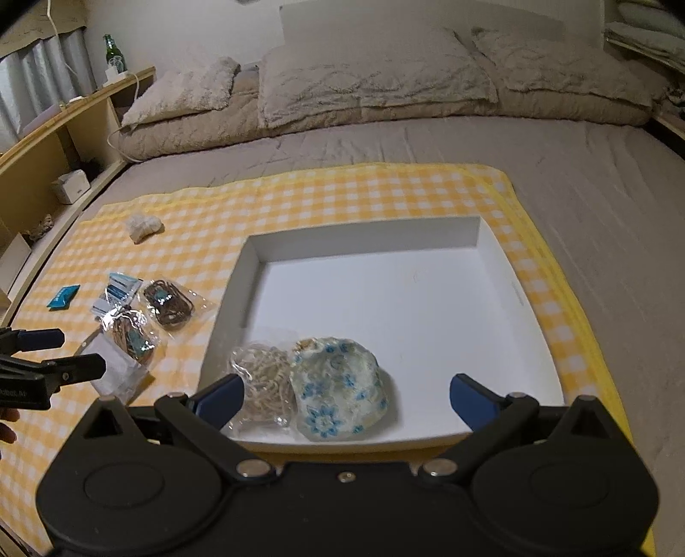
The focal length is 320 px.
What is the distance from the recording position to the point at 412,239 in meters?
0.409

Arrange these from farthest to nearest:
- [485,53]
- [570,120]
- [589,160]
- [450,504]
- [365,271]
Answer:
[485,53]
[570,120]
[589,160]
[365,271]
[450,504]

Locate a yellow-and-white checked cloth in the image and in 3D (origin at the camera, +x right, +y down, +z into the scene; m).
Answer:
(343, 189), at (-0.013, -0.193, 0.544)

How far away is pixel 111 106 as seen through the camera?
684mm

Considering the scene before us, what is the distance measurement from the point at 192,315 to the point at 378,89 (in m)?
0.750

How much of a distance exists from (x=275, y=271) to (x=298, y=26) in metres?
1.035

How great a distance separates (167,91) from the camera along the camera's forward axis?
72.3 cm

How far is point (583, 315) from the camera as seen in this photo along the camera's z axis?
0.314 m

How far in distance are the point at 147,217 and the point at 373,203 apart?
440mm

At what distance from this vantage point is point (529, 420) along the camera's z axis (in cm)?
7.4

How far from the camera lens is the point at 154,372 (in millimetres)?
328

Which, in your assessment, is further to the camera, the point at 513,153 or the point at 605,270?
the point at 513,153

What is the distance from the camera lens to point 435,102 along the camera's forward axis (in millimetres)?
747

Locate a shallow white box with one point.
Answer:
(531, 326)

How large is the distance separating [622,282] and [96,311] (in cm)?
79.7

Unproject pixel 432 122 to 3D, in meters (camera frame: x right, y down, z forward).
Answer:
(0.222, -0.473, 0.747)

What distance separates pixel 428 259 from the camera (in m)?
0.405

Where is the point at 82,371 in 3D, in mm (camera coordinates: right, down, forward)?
(-192, 53, 165)

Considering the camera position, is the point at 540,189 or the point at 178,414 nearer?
the point at 178,414
